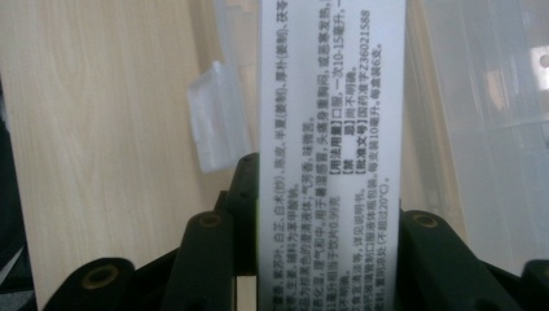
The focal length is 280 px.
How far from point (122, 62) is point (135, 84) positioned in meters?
0.024

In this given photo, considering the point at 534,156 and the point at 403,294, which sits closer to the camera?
the point at 403,294

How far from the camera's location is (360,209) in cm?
6.5

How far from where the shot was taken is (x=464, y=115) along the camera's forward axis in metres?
0.285

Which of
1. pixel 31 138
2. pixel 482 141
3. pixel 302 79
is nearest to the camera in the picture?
pixel 302 79

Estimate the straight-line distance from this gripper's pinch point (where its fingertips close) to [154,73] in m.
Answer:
0.212

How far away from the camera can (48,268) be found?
0.854ft

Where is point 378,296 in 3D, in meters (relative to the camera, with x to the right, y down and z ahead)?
(0.026, 0.034, 0.068)

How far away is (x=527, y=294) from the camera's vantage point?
0.062m

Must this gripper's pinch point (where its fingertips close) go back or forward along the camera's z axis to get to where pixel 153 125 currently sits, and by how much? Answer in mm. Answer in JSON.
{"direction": "forward", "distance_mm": 153}

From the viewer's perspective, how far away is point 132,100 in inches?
10.38

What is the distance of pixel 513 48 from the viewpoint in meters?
0.287

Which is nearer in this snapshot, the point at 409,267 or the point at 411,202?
the point at 409,267

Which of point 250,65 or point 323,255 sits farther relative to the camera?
point 250,65

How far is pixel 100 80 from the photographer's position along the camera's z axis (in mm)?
262

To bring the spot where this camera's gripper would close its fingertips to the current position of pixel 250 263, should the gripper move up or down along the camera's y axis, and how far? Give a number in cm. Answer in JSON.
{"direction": "down", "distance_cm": 2.4}

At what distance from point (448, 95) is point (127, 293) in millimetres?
319

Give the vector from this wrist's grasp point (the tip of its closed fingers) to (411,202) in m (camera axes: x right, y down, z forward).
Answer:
(0.131, 0.042, 0.173)

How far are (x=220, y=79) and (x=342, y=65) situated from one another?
0.398 feet

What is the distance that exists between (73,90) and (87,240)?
0.141 m

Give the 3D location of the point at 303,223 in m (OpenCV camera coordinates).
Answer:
(0.007, 0.016, 0.065)

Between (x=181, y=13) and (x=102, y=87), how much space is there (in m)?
0.102

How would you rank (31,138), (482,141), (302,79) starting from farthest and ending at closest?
(482,141) > (31,138) > (302,79)

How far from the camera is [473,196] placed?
289mm

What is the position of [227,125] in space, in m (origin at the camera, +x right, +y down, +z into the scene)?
(-0.029, -0.018, 0.172)

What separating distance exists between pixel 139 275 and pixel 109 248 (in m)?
0.242

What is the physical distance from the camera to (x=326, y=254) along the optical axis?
0.066m
